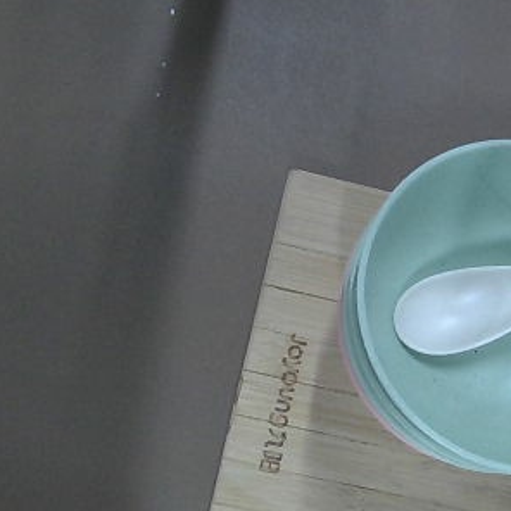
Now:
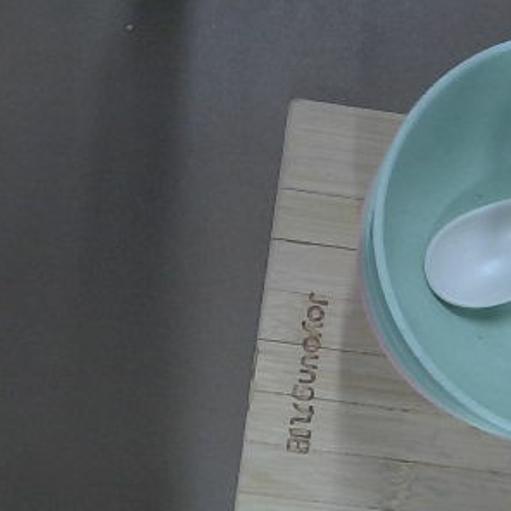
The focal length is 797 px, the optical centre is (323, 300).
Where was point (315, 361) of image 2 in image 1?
[291, 393]
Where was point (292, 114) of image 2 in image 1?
[290, 181]
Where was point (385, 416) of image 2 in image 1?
[348, 447]
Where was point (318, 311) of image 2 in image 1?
[297, 350]
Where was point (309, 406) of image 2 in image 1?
[283, 432]
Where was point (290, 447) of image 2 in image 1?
[263, 467]
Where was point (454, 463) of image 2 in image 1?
[404, 493]
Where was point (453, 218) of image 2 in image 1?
[420, 279]
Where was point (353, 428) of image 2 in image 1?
[318, 455]
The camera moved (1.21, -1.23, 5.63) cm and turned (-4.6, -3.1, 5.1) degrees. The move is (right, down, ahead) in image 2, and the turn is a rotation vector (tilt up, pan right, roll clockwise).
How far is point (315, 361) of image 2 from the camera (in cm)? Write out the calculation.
Match in image 1: (291, 393)
Lens distortion: small
Without the rotation = (291, 393) rotated by (4.6, 3.1, -5.1) degrees = (340, 329)
Parallax in y = 329 - 361 = -32 px
Pixels from centre = 329 - 300 = 29 px
Depth = (focal length · move down - pixels from centre · move ahead) / parallax = (797 · (-1.23) - 29 · 5.63) / (-32) = (-980.31 - 163.27) / (-32) = -1143.58 / (-32) = 35.7 cm
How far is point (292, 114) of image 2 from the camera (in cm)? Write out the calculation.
Match in image 1: (290, 181)
Lens distortion: small
Without the rotation = (290, 181) rotated by (4.6, 3.1, -5.1) degrees = (319, 116)
Parallax in x = 319 - 292 = 27 px
Pixels from centre = 319 - 323 = -4 px
Depth = (focal length · move right - pixels from centre · move ahead) / parallax = (797 · 1.21 - (-4) · 5.63) / 27 = (964.37 - (-22.52)) / 27 = 986.89 / 27 = 36.6 cm
